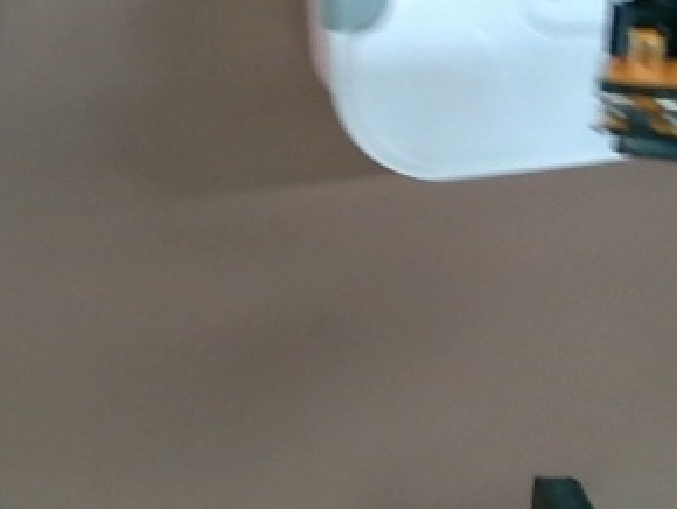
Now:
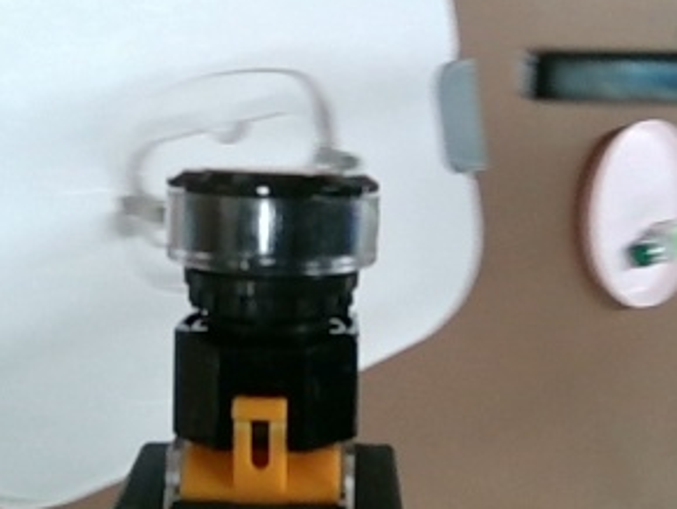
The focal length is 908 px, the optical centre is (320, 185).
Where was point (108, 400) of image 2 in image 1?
[483, 109]
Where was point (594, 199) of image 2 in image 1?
out of view
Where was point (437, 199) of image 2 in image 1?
out of view
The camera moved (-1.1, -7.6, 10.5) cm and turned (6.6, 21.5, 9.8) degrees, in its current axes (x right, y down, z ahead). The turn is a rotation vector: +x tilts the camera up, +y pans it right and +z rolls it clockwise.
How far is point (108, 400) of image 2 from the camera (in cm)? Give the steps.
In image 1: (483, 109)
Lens distortion: small
With the camera's turn undone = (483, 109) rotated by (-6.6, -21.5, -9.8) degrees = (133, 217)
Parallax in y = 217 - 400 = -183 px
Pixels from centre = 217 - 185 = 32 px
Depth = (focal length * move down - pixels from centre * move ahead) / parallax = (908 * (-7.6) - 32 * 10.5) / (-183) = (-6900.8 - 336) / (-183) = -7236.8 / (-183) = 39.5 cm
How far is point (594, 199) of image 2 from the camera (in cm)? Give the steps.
In image 1: out of view, so can't triangulate
Depth ~ 84.3 cm
